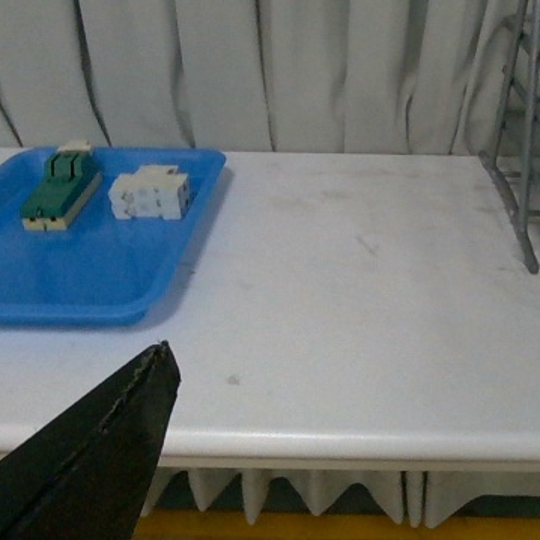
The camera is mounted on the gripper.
The white block located at (149, 191) lies, in relation to the blue plastic tray located at (9, 262), on the right side of it in the image.
If the green-and-cream switch were picked up and set down at the white block located at (149, 191), it would have traveled across the image to the right.
